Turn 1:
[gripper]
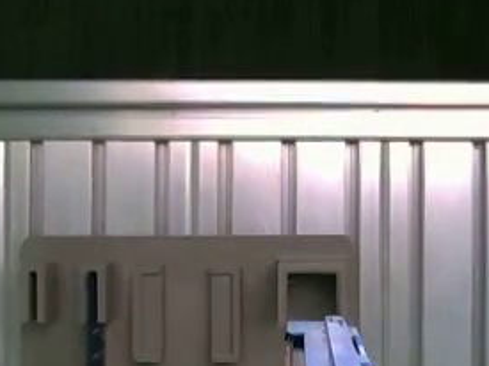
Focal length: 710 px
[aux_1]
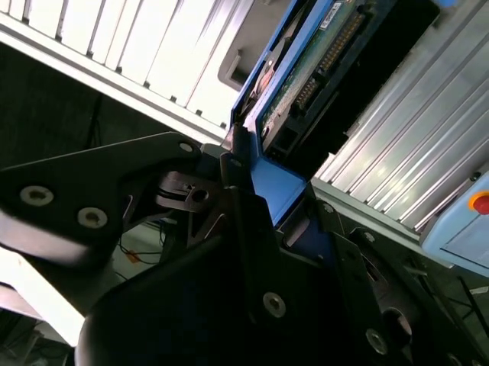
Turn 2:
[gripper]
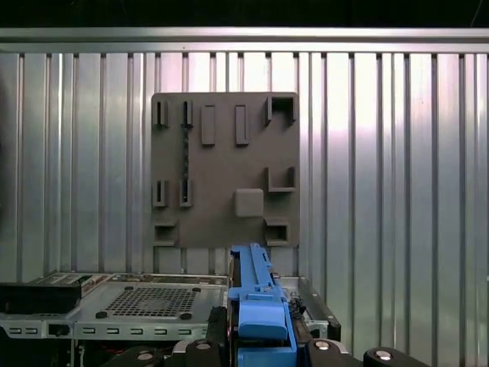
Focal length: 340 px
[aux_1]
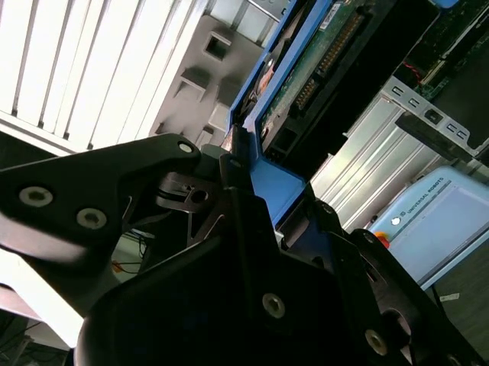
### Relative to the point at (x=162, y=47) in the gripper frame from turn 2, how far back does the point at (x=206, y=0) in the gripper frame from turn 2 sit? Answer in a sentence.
The point at (x=206, y=0) in the gripper frame from turn 2 is farther from the camera than the point at (x=162, y=47) in the gripper frame from turn 2 by 82.0 cm.

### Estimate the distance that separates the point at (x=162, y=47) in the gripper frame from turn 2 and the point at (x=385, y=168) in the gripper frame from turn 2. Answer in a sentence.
In the real scene, the point at (x=162, y=47) in the gripper frame from turn 2 and the point at (x=385, y=168) in the gripper frame from turn 2 are separated by 36.2 cm, point to point.

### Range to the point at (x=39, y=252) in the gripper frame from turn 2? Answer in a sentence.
Looking through the camera, the point at (x=39, y=252) in the gripper frame from turn 2 is about 46.8 cm away.

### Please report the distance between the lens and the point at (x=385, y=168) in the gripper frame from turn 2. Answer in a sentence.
The z-distance from the camera to the point at (x=385, y=168) in the gripper frame from turn 2 is 48.2 cm.

